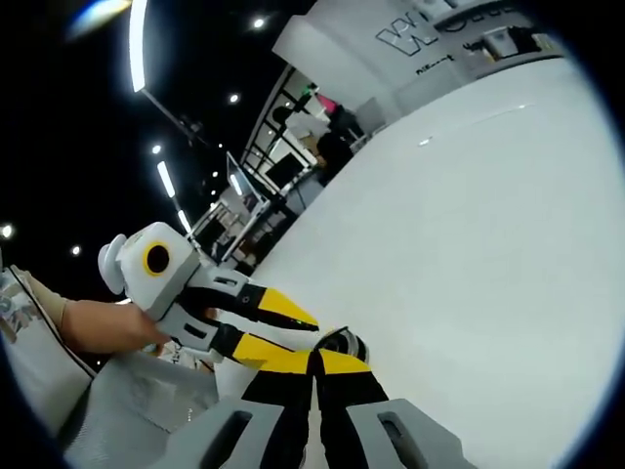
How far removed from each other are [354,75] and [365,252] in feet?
7.525

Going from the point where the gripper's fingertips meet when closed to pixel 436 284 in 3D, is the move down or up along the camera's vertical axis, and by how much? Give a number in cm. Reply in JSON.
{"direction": "up", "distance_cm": 3.4}

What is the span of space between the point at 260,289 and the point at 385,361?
0.107m

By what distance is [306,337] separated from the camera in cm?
20.1

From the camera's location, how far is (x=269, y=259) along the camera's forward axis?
1.924 feet

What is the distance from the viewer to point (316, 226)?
47.2cm

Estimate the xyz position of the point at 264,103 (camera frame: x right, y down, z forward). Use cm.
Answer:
(-87.4, -247.1, 282.9)

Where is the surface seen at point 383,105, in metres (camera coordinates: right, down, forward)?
(0.706, -1.477, 1.686)

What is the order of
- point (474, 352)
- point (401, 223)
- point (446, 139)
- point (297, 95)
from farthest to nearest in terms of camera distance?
point (297, 95)
point (446, 139)
point (401, 223)
point (474, 352)

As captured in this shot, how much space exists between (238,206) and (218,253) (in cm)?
127.3

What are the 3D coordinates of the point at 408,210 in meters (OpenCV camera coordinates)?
(0.114, -0.045, 0.231)

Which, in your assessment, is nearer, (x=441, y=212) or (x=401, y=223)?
(x=441, y=212)

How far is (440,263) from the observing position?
0.142 meters

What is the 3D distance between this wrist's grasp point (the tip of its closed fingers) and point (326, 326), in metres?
0.068

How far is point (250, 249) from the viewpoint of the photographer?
3.214 m

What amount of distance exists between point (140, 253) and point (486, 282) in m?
0.246

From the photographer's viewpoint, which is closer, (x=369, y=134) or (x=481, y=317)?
(x=481, y=317)

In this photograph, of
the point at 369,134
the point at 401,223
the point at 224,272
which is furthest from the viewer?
the point at 369,134

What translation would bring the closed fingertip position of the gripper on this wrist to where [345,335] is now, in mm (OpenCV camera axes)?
(17, 1, 11)

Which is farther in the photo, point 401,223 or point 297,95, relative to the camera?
point 297,95

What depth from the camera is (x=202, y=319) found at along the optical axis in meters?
0.136

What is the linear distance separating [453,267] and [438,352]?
0.066 meters

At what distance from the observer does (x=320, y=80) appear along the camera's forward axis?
181.2 centimetres

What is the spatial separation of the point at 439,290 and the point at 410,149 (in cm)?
37.7

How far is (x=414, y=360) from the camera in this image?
10.3cm

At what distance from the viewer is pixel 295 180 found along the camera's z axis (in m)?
2.444

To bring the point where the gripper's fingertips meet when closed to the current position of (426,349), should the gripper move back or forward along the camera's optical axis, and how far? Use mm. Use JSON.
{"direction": "back", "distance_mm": 23}
